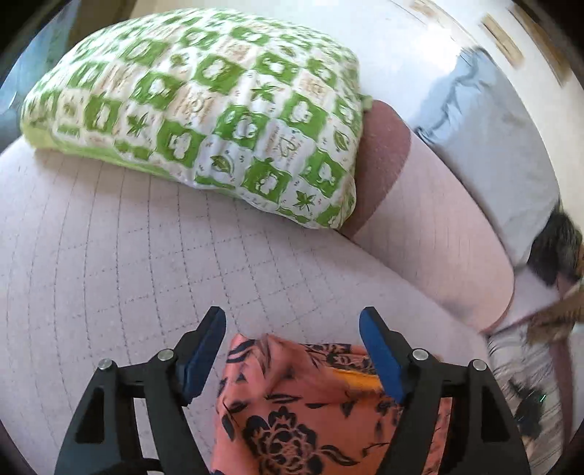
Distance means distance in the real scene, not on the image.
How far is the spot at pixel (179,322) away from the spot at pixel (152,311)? 1.0 in
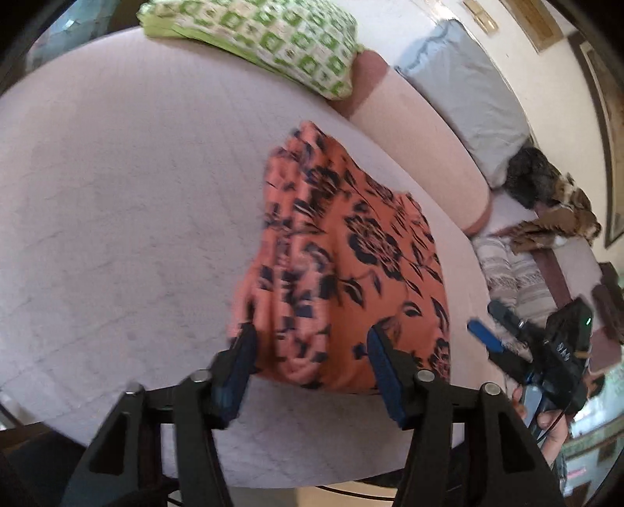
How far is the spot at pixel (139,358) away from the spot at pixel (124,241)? 3.3 in
